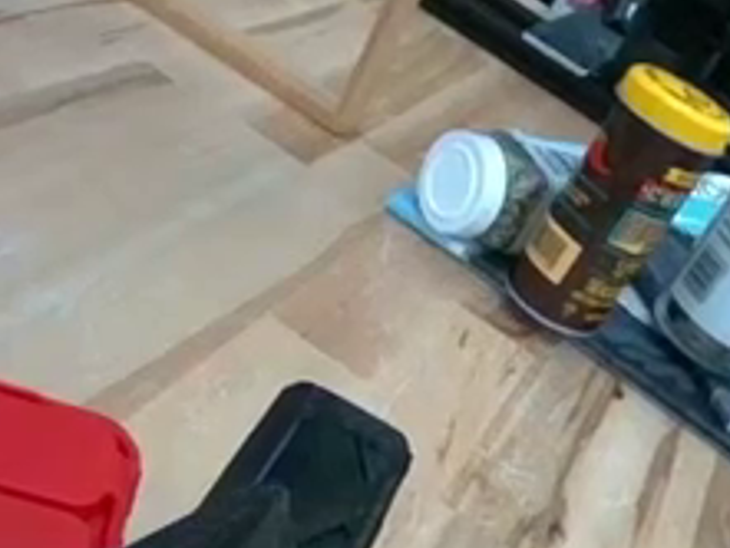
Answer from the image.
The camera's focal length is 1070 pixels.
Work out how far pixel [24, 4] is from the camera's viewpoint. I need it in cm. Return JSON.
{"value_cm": 49.0}

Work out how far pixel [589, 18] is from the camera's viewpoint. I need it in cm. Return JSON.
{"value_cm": 79.9}

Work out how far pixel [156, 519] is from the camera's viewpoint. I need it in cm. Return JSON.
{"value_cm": 29.2}

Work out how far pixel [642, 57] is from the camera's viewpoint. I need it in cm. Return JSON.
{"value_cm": 68.1}

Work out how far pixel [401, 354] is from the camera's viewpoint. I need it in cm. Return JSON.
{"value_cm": 40.1}

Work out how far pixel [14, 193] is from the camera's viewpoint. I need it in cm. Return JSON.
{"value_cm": 38.0}

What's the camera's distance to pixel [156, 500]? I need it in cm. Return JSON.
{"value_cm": 29.7}

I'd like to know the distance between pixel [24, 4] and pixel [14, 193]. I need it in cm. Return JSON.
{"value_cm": 14.3}

